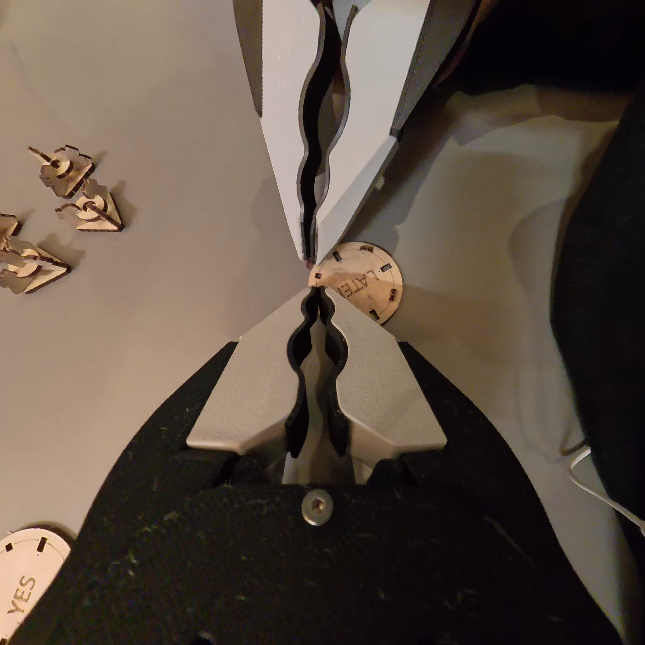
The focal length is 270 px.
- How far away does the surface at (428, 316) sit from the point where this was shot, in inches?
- It's about 5.9 in away.
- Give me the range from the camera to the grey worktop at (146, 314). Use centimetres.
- It's about 15.6 cm away.
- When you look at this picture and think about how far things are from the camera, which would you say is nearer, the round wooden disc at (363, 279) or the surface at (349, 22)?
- Closer: the surface at (349, 22)
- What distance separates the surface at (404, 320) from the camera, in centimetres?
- Around 15.0 cm.
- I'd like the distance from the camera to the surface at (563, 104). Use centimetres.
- 17.7 cm, roughly.
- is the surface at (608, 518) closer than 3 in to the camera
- No
